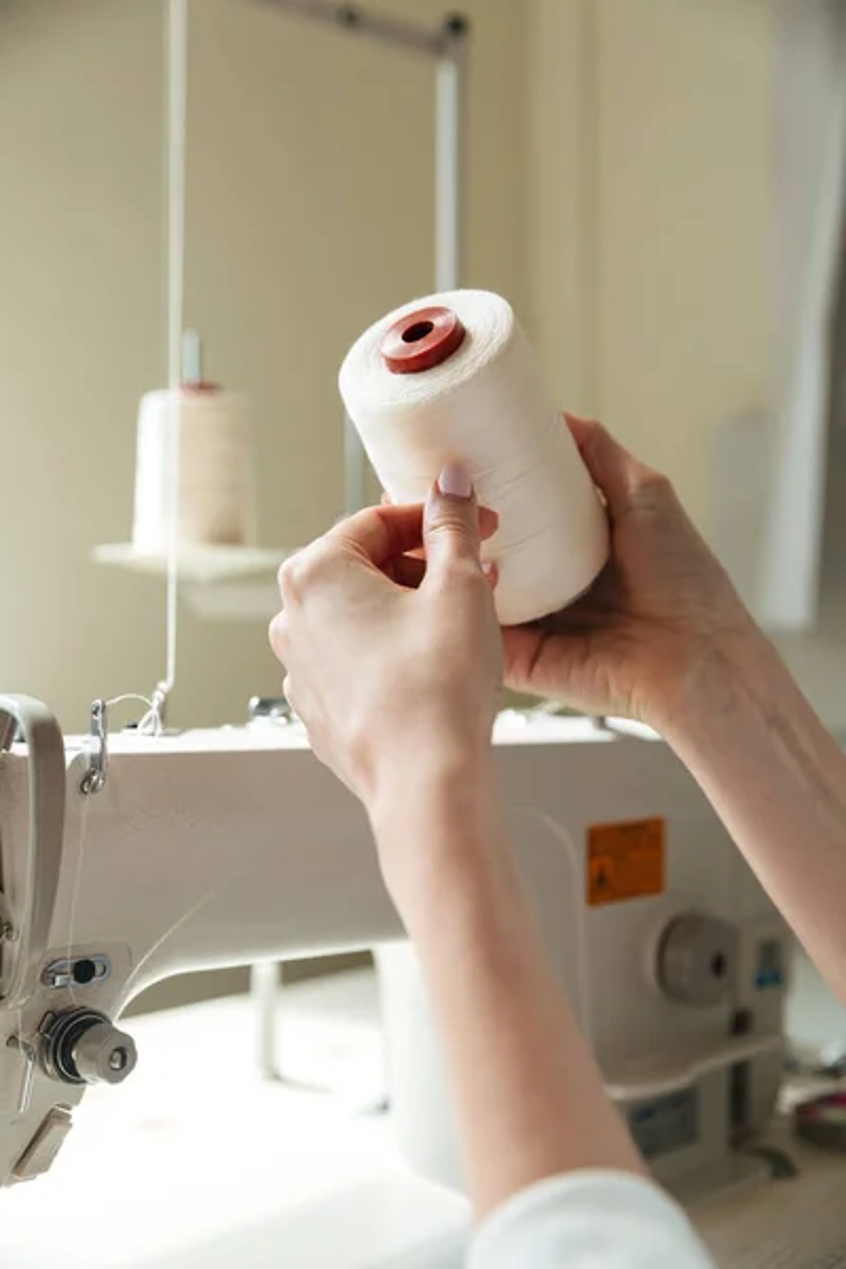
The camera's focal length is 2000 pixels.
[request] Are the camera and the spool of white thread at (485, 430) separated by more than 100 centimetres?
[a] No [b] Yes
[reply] a
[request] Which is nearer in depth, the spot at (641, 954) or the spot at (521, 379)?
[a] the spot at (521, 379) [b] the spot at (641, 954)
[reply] a
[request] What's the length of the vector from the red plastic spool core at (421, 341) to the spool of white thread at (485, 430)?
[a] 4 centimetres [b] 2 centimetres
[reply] a
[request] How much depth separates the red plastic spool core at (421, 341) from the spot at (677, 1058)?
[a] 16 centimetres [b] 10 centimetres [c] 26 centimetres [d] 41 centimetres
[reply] c
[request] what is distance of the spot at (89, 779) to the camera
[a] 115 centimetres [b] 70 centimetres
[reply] b
